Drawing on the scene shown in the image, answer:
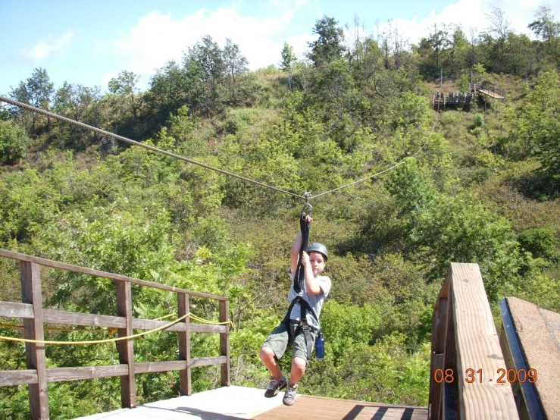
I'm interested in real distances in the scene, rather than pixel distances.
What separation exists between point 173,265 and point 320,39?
132ft

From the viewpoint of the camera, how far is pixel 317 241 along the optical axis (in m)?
27.6

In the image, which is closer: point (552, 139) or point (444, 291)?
point (444, 291)

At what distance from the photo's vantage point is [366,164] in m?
36.7

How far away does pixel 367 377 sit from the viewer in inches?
474

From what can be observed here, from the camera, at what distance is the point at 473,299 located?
247 cm

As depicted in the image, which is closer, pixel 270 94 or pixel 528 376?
pixel 528 376

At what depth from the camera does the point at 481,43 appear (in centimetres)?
5197

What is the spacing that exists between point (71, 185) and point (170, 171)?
20.3 feet

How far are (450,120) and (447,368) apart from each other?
40323 millimetres

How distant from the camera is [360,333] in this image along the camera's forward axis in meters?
16.5

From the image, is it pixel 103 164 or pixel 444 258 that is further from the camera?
pixel 103 164

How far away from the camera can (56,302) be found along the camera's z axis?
12.7 meters

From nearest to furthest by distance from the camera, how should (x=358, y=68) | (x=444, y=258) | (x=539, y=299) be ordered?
(x=539, y=299) → (x=444, y=258) → (x=358, y=68)

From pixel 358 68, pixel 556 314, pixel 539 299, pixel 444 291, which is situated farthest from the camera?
pixel 358 68

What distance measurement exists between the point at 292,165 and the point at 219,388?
27.4 meters

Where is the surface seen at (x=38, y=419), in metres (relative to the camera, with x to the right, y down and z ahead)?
(-1.80, 1.56, 4.14)

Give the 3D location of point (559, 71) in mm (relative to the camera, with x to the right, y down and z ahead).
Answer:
(23154, -11452, 46125)

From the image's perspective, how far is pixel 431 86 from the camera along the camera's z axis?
4844 cm

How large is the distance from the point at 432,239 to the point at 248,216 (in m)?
13.1

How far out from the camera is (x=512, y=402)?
1.73 metres

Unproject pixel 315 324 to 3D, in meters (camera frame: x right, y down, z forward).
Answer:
(0.34, 1.08, 5.26)

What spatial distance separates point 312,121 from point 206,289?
29.8m
